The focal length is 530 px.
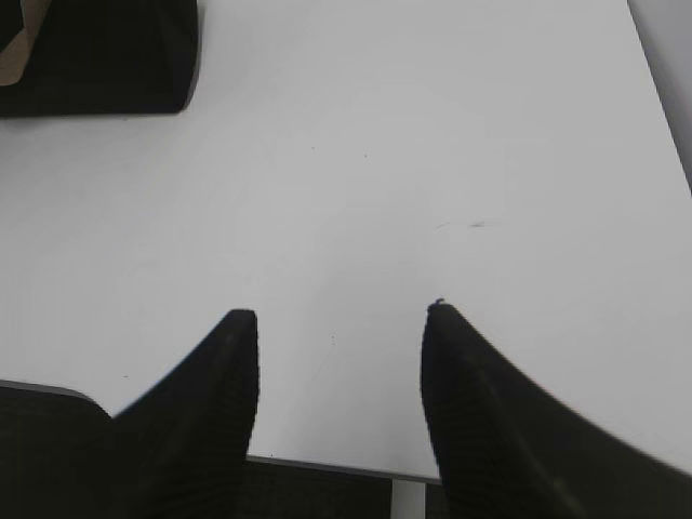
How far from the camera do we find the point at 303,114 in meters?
0.422

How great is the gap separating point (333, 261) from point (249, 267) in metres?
0.055

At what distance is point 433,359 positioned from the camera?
0.109 m

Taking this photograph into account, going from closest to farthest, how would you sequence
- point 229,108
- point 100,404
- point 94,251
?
1. point 100,404
2. point 94,251
3. point 229,108

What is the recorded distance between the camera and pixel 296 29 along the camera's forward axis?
47.8cm

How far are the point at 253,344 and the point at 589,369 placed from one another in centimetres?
27.2

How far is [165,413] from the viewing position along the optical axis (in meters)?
0.077

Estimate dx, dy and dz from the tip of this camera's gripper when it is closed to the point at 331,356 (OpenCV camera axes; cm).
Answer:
(-0.9, 4.3, 19.3)

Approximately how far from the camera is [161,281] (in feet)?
1.096

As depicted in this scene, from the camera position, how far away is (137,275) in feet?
1.101

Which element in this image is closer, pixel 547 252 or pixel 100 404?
pixel 100 404

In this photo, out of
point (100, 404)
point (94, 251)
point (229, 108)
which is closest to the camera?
point (100, 404)

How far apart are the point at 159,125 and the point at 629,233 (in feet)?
1.159

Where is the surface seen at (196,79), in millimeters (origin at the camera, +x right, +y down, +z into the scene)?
(-125, -131, 436)

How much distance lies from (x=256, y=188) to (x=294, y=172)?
0.101 feet

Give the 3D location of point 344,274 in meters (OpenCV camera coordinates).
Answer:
(-0.003, 0.022, 0.345)

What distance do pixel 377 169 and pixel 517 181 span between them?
0.104m

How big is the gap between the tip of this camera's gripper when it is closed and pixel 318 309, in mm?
210

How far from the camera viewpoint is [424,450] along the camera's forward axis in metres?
0.288

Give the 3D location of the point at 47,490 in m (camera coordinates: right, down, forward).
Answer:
(-0.033, 0.027, 0.059)

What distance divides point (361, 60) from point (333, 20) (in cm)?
5.9

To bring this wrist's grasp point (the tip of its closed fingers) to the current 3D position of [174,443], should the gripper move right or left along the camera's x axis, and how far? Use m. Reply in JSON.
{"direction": "left", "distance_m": 0.021}

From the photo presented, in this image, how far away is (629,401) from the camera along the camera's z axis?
310mm

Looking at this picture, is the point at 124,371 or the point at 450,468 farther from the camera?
the point at 124,371

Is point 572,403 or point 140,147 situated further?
point 140,147

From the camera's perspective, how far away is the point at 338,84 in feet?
1.453

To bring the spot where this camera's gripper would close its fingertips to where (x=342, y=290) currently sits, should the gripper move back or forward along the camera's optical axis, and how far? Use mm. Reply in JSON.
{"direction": "forward", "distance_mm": 218}
